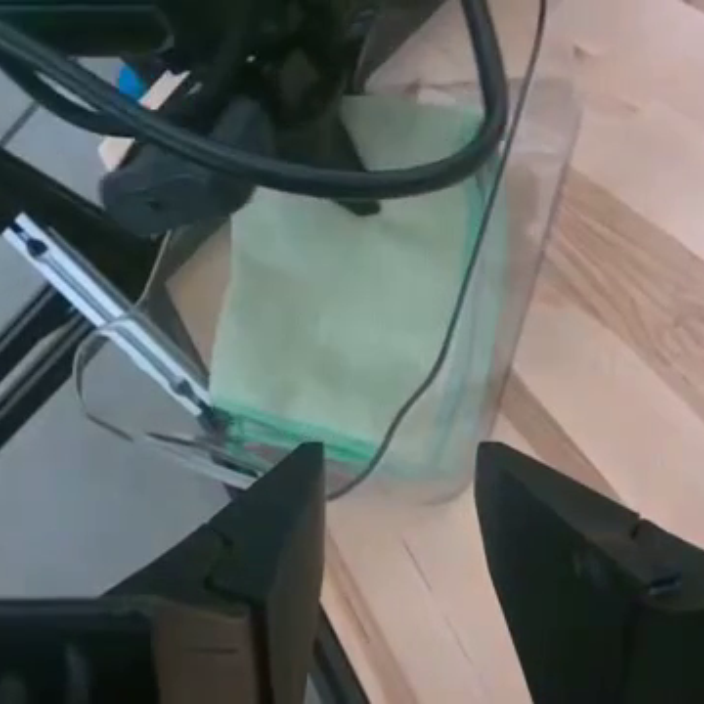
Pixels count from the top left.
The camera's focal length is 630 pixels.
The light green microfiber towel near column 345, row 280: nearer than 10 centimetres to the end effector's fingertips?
No

